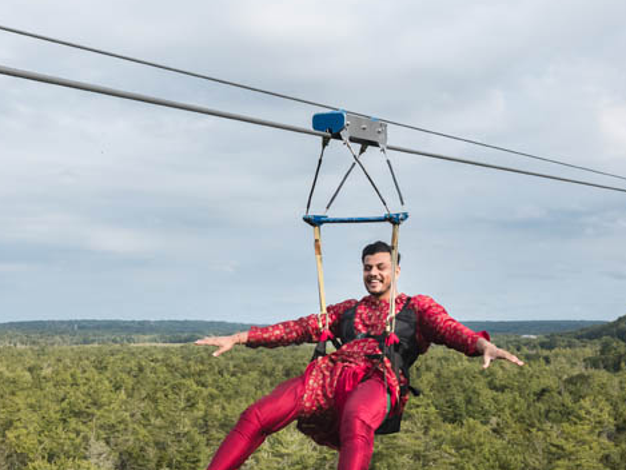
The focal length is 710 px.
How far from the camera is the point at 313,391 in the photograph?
454 centimetres

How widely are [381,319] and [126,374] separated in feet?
234

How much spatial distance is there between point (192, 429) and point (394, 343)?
41.4m

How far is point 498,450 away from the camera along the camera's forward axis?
37910mm

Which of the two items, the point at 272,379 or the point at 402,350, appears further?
the point at 272,379

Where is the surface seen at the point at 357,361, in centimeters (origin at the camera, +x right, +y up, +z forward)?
(29, -86, 470)

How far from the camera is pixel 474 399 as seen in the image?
54.6 metres

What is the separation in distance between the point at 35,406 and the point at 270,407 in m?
51.7

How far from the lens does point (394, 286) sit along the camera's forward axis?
15.0 feet

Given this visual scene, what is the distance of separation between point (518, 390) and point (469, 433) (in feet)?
68.8

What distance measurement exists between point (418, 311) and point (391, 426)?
817mm

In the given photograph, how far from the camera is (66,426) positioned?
47.8 meters

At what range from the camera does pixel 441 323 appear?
4794mm

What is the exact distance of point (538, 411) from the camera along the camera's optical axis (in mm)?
52019

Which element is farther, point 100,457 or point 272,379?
point 272,379

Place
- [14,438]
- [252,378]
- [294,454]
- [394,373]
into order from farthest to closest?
[252,378] → [14,438] → [294,454] → [394,373]

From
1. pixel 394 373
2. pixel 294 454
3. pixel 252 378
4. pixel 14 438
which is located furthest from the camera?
pixel 252 378

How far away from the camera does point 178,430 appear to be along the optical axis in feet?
151

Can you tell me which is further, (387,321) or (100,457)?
(100,457)

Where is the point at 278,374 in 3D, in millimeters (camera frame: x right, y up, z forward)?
(-3658, -14719, 72856)

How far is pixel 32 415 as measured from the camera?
46767mm

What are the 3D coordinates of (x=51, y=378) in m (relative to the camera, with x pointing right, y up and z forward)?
(-25.06, -13.85, 66.02)

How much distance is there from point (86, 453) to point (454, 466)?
23.3 meters
